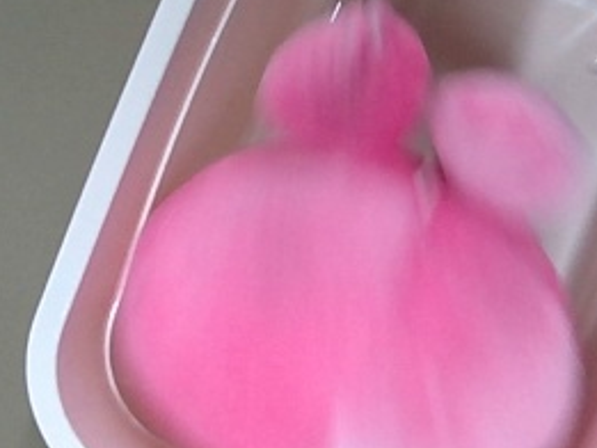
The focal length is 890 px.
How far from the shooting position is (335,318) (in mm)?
334

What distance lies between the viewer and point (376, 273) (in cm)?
33.5

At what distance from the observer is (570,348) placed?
0.34 meters

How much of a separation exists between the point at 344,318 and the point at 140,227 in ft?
0.33

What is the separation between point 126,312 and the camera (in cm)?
36.8

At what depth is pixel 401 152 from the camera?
354 mm

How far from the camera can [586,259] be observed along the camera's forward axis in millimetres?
456

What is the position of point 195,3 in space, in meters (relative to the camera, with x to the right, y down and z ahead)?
(-0.038, -0.082, 0.343)

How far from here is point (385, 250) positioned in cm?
33.6

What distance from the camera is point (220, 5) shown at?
1.200ft

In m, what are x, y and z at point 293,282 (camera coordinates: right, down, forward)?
(-0.001, 0.022, 0.336)

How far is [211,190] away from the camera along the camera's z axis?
353mm

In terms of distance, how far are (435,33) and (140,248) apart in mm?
203

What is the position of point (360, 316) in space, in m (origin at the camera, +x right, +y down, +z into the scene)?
(0.024, 0.035, 0.333)
